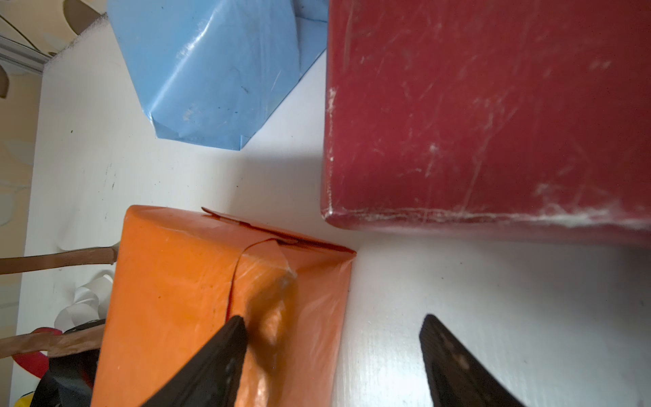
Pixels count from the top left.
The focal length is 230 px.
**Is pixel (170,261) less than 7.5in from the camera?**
Yes.

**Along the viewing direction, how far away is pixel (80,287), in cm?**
Estimated at 31.7cm.

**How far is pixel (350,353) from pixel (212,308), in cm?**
10.1cm or so.

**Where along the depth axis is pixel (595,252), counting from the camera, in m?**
Approximately 0.113m.

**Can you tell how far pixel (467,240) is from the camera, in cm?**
The camera is 13.5cm from pixel (467,240).

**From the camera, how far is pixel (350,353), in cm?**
Around 15.8cm.

